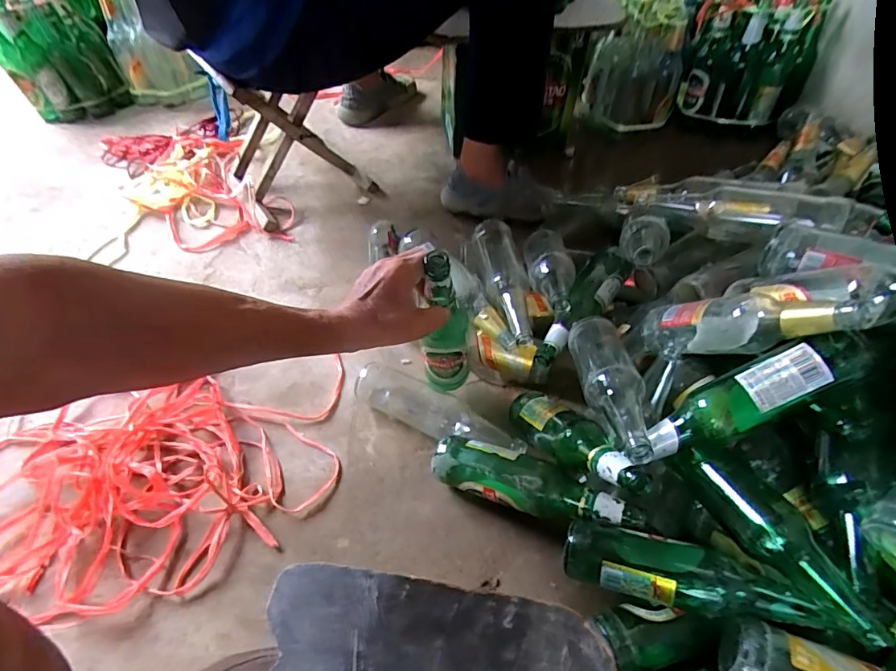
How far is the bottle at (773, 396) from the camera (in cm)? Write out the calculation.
Edges: (649, 443), (866, 342)
Actual size: about 26.4 cm
Size in the image = sqrt((866 - 649)^2 + (443 - 342)^2) = 239 px
Focal length: about 480 px
Depth = focal length * actual size / size in the image = 480 * 26.4 / 239 = 53.0 cm
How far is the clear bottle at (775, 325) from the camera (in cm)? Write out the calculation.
Edges: (641, 327), (879, 317)
Actual size: about 28.1 cm
Size in the image = sqrt((879 - 641)^2 + (327 - 317)^2) = 238 px
Depth = focal length * actual size / size in the image = 480 * 28.1 / 238 = 56.7 cm
